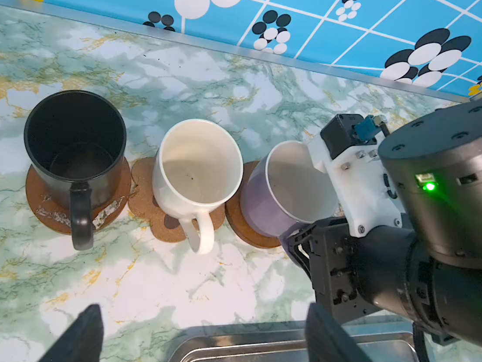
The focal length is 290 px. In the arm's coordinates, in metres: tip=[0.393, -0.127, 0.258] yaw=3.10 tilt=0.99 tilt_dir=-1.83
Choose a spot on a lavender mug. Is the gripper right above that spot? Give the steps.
Lavender mug: pixel (273, 215)
Where the gripper would land: (123, 319)
Gap right in the image ≈ 0.135 m
Gap up in the image ≈ 0.091 m
Image right, in the arm's axes = (cos(yaw), sin(yaw)) = (cos(3.10), sin(3.10)) = (-0.999, 0.042)
Image up, in the arm's axes = (-sin(yaw), cos(yaw)) = (-0.042, -0.999)
Move = gap right × image right + gap up × image up = 0.135 × (-0.999, 0.042) + 0.091 × (-0.042, -0.999) = (-0.139, -0.085) m
Target = tip + move = (0.393, -0.127) + (-0.139, -0.085) = (0.254, -0.212) m
Distance to move = √((-0.139)² + (-0.085)²) = 0.163 m
Lined up (within 0.02 m)? 0.163 ≥ 0.02, so no
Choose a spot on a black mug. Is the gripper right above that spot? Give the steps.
Black mug: pixel (76, 130)
Where the gripper would land: (123, 319)
Gap right in the image ≈ -0.074 m
Gap up in the image ≈ 0.165 m
Image right, in the arm's axes = (cos(yaw), sin(yaw)) = (cos(3.10), sin(3.10)) = (-0.999, 0.042)
Image up, in the arm's axes = (-sin(yaw), cos(yaw)) = (-0.042, -0.999)
Move = gap right × image right + gap up × image up = -0.074 × (-0.999, 0.042) + 0.165 × (-0.042, -0.999) = (0.067, -0.168) m
Target = tip + move = (0.393, -0.127) + (0.067, -0.168) = (0.460, -0.295) m
Distance to move = √(0.067² + (-0.168)²) = 0.181 m
Lined up (within 0.02 m)? 0.181 ≥ 0.02, so no
